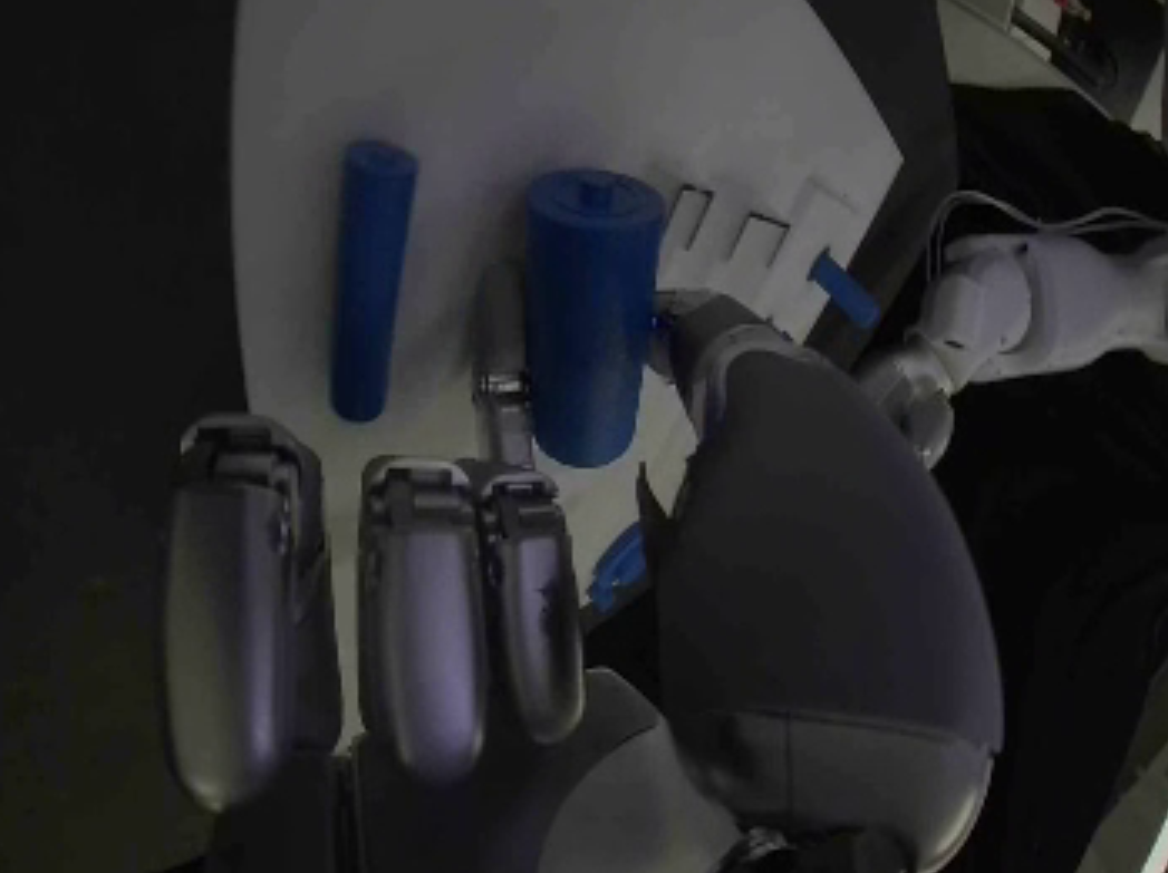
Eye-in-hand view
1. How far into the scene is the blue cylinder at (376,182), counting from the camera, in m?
0.071 meters, roughly.
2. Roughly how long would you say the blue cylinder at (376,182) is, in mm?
Probably 50 millimeters.
